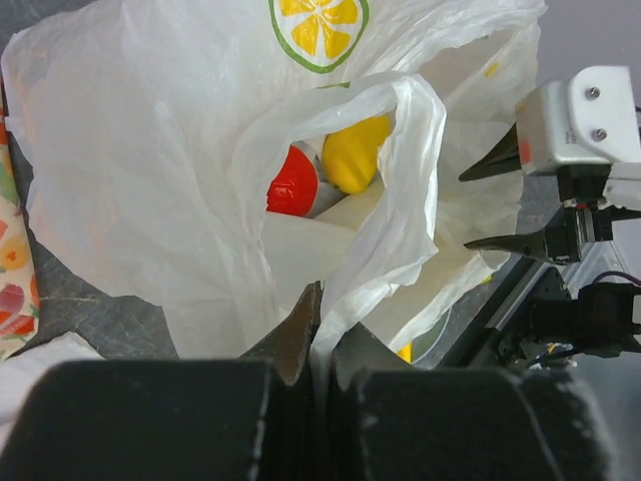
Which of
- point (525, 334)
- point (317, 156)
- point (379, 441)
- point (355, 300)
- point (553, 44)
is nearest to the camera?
point (379, 441)

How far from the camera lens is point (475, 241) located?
329 millimetres

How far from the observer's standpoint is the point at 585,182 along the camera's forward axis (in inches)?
7.67

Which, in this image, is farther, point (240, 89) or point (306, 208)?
point (306, 208)

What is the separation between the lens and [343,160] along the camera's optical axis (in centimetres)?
40.0

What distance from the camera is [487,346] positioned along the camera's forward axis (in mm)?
535

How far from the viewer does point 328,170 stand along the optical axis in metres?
0.409

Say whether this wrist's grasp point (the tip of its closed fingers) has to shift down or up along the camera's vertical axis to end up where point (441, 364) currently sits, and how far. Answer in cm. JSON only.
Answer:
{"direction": "down", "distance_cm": 13.7}

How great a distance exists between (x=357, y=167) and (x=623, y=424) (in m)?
0.684

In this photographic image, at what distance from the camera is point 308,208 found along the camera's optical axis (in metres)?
0.378

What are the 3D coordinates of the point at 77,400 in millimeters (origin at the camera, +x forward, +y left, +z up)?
(32, 20, -13)

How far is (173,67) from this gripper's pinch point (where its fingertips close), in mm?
147

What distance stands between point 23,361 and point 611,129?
1.264 feet

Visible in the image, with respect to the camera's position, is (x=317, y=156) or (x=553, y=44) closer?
(x=317, y=156)

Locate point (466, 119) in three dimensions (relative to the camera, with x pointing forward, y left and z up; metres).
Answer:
(0.326, -0.117, 0.102)

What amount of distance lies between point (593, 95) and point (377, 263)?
0.149m

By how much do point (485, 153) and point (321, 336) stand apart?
291 mm

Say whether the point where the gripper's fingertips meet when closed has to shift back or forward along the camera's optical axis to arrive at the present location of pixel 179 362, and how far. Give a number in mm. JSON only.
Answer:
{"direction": "back", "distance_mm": 115}

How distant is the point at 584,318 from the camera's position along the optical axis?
1.636ft

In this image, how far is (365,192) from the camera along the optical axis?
1.346 feet

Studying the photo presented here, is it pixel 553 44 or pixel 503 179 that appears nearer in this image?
pixel 503 179

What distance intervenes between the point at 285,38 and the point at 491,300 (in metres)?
0.477

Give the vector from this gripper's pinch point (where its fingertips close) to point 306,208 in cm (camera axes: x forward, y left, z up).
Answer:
(22.5, 1.7, 5.0)

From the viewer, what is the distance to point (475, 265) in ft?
1.051

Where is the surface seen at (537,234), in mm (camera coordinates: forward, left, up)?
(259, -140, 5)

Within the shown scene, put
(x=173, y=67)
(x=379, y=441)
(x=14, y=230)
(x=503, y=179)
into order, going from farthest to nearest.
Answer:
(x=503, y=179), (x=14, y=230), (x=173, y=67), (x=379, y=441)

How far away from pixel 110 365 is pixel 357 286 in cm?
7.4
